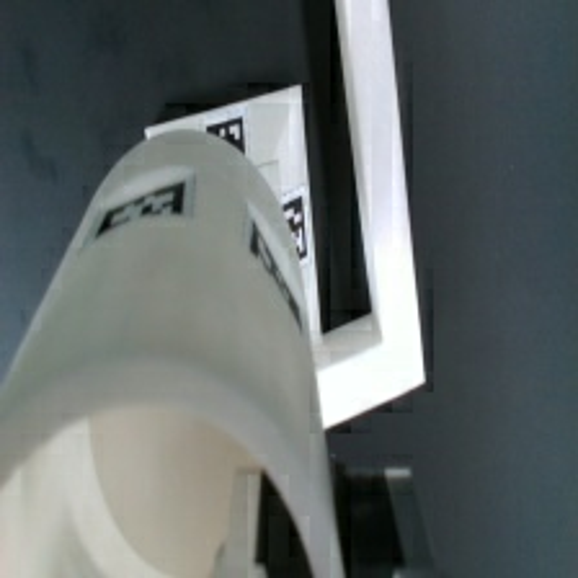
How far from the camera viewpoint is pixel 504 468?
272mm

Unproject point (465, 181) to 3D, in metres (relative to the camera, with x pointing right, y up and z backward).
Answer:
(0.103, 0.034, -0.243)

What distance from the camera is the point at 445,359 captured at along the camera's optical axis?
25.9 centimetres

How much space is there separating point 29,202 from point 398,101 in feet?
0.702

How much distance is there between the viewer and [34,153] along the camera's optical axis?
23.0cm

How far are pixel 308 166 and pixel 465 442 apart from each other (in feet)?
0.478

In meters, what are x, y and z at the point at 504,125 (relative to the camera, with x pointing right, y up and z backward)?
(0.124, 0.052, -0.240)

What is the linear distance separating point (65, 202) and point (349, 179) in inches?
6.46

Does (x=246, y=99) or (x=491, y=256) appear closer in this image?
(x=246, y=99)

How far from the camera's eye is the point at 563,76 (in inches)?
9.33

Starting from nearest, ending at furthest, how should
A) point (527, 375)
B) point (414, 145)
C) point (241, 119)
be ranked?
point (241, 119), point (414, 145), point (527, 375)

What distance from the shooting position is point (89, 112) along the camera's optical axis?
0.228 meters

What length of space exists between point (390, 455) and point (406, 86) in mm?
131

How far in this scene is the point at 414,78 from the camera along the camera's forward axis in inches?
9.20

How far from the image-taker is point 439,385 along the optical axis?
0.261m

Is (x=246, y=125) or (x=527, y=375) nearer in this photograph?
(x=246, y=125)

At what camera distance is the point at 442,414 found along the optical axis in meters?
0.264

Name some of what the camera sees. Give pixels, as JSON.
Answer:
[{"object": "shade", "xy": [181, 336]}]
